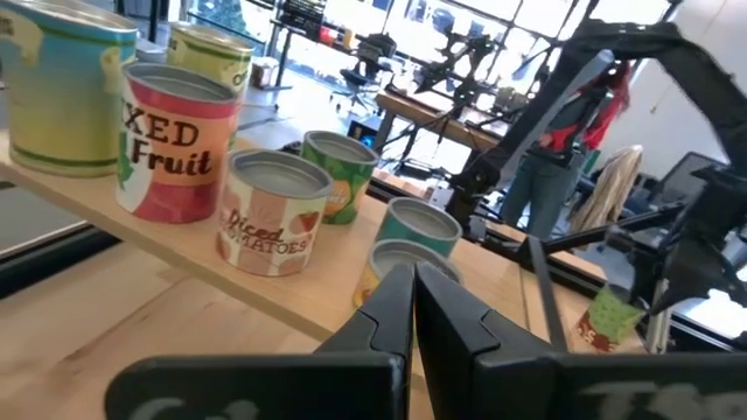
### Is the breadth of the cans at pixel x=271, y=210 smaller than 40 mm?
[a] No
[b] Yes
[a]

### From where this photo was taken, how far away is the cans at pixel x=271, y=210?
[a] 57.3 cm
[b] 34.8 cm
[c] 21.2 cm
[c]

